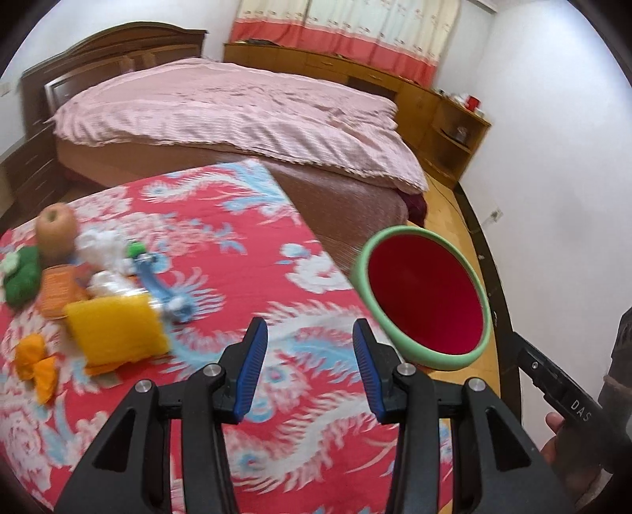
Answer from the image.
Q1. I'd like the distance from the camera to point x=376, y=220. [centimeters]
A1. Somewhere near 66.2 cm.

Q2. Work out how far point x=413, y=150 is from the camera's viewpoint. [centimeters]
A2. Point x=413, y=150 sits about 228.5 cm away.

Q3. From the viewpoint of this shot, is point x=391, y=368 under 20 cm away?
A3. yes

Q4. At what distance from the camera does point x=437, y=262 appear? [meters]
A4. Roughly 0.411 m.

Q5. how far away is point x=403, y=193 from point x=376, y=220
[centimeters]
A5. Roughly 11.7 cm.

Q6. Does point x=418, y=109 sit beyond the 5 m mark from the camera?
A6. no

